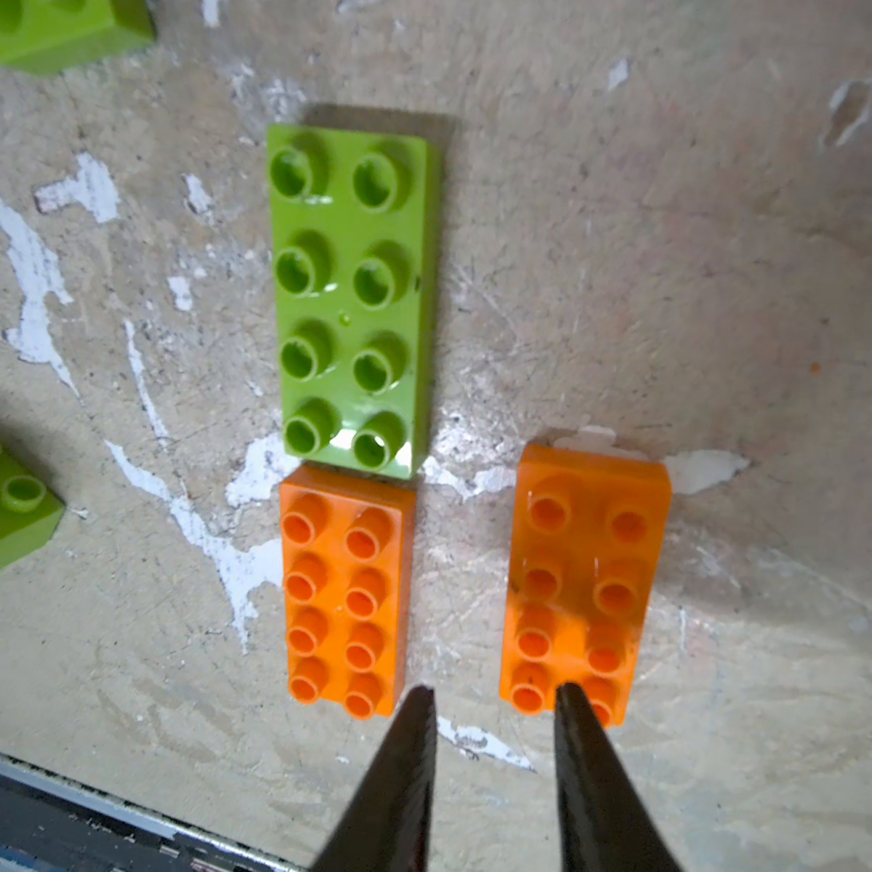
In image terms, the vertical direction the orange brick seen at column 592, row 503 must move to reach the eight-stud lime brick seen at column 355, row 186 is up.
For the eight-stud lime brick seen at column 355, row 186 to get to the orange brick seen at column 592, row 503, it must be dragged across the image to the right.
